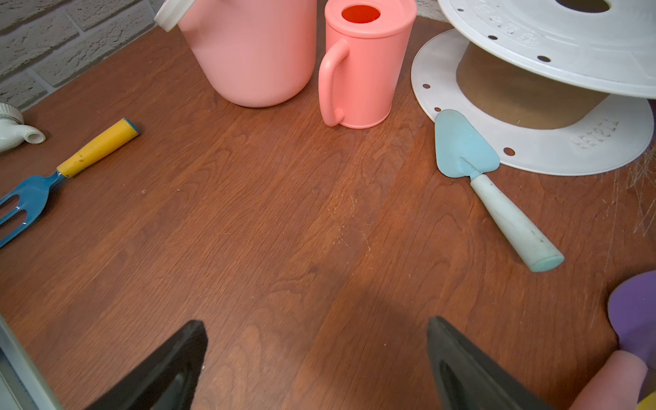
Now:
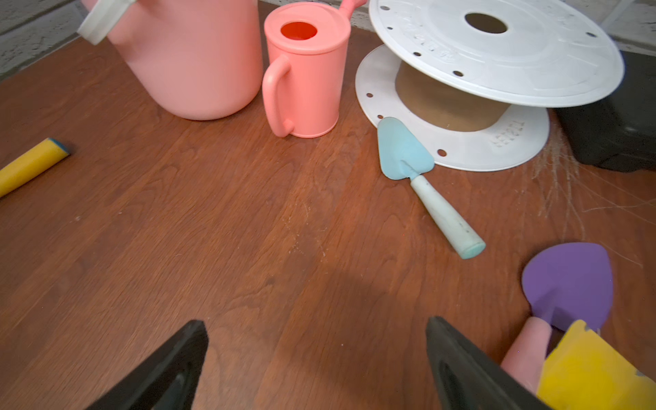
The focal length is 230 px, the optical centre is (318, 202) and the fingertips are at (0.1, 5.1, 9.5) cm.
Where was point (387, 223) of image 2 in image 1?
[440, 223]
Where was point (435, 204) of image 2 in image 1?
[500, 208]
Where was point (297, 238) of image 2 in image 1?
[342, 229]
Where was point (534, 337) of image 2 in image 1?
[623, 375]
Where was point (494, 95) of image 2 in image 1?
[589, 83]
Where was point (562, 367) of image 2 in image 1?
out of view
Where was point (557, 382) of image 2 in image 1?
out of view
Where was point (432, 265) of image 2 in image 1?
[492, 275]
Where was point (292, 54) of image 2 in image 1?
[352, 38]
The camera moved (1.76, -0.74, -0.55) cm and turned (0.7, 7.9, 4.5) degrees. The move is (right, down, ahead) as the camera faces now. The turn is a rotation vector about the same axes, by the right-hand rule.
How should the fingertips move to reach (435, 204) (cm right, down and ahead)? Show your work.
Same point in image 1: (500, 208)
Lens distortion: small
Without the rotation = (500, 208) rotated by (-0.7, -7.9, -4.5) degrees = (453, 198)
Parallax in x = 453 - 435 = 18 px
Pixels from centre = 453 - 318 = 135 px
Depth = (focal length * move right - pixels from centre * move ahead) / parallax = (230 * 1.76 - 135 * (-0.55)) / 18 = (404.8 - (-74.25)) / 18 = 479.05 / 18 = 26.6 cm
Right of the camera ~ 13.7 cm
Down from the camera ~ 0.3 cm
From the fingertips = (right, down, depth) - fingertips = (13.7, 0.3, 26.6) - (0.1, 5.1, 9.5) = (13.6, -4.8, 17.1) cm
Between the fingers? no
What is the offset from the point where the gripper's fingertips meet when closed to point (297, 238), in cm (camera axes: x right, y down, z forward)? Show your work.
Same point in image 1: (342, 229)
Lens distortion: small
Without the rotation = (342, 229) rotated by (-0.7, -7.9, -4.5) degrees = (312, 231)
Parallax in x = 312 - 297 = 15 px
Pixels from centre = 312 - 318 = -6 px
Depth = (focal length * move right - pixels from centre * move ahead) / parallax = (230 * 1.76 - (-6) * (-0.55)) / 15 = (404.8 - 3.3) / 15 = 401.5 / 15 = 26.8 cm
Right of the camera ~ -2.4 cm
Down from the camera ~ 4.0 cm
From the fingertips = (right, down, depth) - fingertips = (-2.4, 4.0, 26.8) - (0.1, 5.1, 9.5) = (-2.5, -1.1, 17.3) cm
Between the fingers? no
